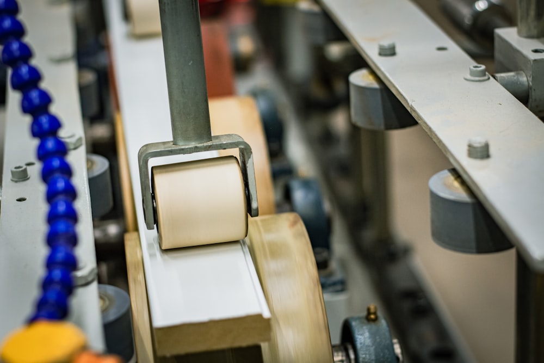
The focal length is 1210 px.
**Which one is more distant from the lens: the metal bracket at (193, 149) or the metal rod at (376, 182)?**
That would be the metal rod.

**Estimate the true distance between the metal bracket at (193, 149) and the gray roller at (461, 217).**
Best guess: 203 mm.

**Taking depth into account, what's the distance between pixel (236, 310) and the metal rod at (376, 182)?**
I'd say 763 mm.

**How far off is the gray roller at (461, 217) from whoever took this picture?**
The gray roller at (461, 217) sits about 880 mm away.

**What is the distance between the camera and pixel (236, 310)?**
829 mm from the camera.

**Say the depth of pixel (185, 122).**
Roughly 895 mm.

